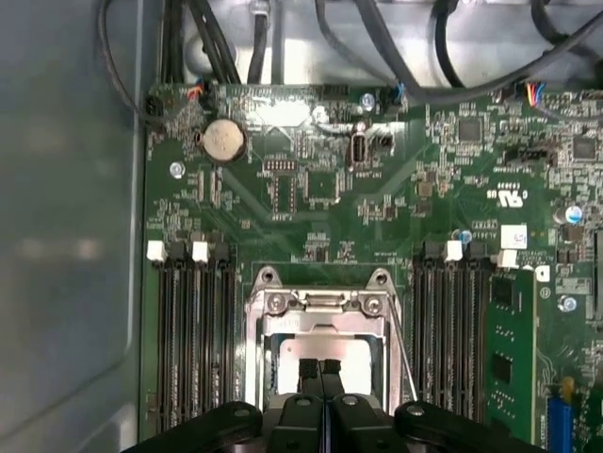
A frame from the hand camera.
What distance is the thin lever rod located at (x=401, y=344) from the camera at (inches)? Maybe 7.1 inches.
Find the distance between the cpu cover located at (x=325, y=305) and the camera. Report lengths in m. Depth: 0.178 meters.
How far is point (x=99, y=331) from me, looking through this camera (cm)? Estimated at 15.2 centimeters.
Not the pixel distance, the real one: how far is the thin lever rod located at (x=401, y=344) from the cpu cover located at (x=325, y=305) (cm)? Somewhere around 4.2 centimeters.
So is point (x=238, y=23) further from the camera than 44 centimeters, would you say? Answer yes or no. no
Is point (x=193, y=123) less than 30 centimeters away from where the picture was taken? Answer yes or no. yes
